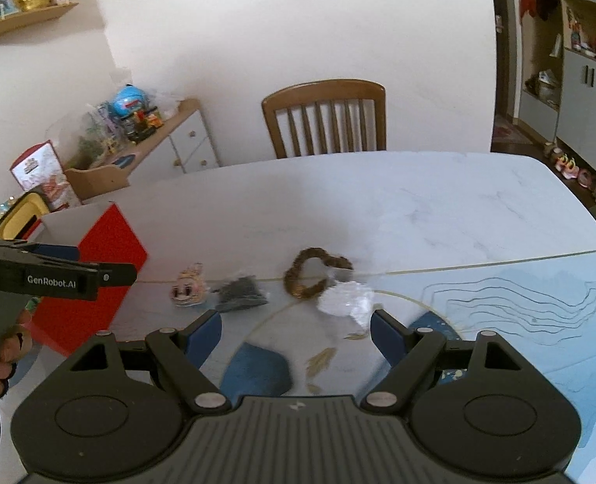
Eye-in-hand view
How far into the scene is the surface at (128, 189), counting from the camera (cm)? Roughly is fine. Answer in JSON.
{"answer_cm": 65}
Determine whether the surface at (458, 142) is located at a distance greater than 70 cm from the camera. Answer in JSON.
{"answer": true}
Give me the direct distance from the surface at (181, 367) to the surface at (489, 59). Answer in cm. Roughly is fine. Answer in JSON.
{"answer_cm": 136}
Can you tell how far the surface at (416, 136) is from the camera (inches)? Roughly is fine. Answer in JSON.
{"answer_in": 44}
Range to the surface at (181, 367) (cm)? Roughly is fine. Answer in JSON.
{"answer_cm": 7}
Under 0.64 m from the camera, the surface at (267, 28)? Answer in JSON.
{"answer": false}
